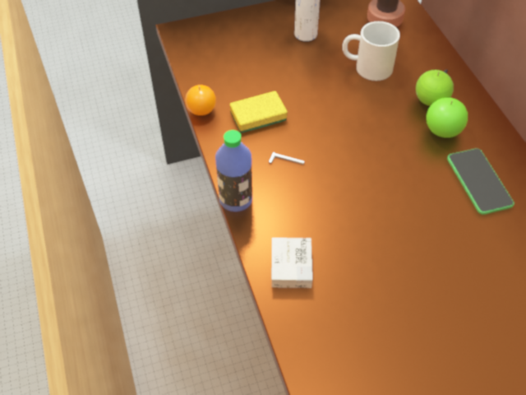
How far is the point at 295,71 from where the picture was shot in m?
1.53

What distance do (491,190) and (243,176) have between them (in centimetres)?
48.7

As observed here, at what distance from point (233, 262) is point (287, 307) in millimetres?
1004

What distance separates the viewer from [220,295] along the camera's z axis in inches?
82.16

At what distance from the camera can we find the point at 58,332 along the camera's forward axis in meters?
0.81

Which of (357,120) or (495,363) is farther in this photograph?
(357,120)

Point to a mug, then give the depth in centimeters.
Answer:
[372, 55], 145.7 centimeters

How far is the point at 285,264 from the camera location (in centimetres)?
118.5

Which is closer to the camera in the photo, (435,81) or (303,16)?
(435,81)

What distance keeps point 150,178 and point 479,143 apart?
1290 millimetres

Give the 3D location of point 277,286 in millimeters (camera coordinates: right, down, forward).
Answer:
(25, 157, 1186)

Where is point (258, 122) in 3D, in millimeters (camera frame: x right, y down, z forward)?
(-9, -157, 1406)

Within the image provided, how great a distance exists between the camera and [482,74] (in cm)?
165.8

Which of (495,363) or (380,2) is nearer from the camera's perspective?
(495,363)

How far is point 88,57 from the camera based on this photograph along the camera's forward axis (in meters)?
2.76

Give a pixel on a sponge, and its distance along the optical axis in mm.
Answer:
[258,112], 1413 mm

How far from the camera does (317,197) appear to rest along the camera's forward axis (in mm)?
1310

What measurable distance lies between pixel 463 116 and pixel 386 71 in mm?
224

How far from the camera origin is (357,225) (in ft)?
4.16
